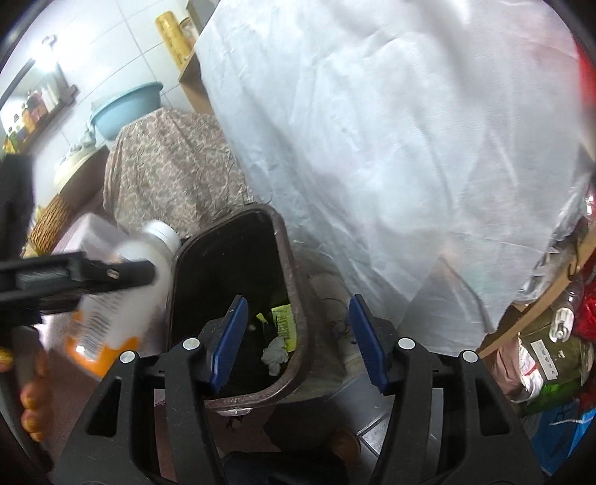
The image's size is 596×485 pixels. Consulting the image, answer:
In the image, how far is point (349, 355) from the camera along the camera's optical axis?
0.450 metres

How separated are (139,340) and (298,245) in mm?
501

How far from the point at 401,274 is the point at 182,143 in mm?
820

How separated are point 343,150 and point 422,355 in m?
0.174

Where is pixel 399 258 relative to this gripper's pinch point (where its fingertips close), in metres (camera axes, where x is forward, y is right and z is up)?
(0.061, 0.088, 0.021)

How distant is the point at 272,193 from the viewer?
0.529 meters

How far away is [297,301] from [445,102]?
8.63 inches

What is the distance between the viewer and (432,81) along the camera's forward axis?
0.091 metres

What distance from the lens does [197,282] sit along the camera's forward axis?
40.0cm

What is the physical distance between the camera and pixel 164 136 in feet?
2.145

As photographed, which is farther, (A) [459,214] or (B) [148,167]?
(B) [148,167]

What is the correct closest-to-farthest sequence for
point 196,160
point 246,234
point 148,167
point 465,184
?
point 465,184
point 246,234
point 148,167
point 196,160

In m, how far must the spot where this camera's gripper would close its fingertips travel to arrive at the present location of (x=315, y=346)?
0.110

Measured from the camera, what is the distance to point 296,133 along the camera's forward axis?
248 mm

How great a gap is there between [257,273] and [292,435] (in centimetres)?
54.5

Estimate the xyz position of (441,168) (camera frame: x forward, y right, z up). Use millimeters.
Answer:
(117, 88, 45)

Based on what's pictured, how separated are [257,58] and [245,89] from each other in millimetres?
86

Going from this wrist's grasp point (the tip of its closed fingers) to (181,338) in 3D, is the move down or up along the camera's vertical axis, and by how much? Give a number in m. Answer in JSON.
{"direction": "down", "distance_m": 0.112}

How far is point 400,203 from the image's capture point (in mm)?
161

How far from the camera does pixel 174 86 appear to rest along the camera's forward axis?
88.4cm

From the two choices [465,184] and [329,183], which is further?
[329,183]

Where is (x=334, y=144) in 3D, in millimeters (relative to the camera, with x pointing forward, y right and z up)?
(198, 32, 89)

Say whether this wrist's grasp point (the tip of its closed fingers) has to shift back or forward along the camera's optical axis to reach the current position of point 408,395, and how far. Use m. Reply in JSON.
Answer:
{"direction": "back", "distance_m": 0.080}

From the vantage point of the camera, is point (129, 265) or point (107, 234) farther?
point (107, 234)

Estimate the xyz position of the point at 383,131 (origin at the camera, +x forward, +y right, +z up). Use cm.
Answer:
(14.4, 6.1, 7.9)

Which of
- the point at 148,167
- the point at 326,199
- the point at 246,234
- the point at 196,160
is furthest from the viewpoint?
the point at 196,160

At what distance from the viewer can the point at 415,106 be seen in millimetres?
112
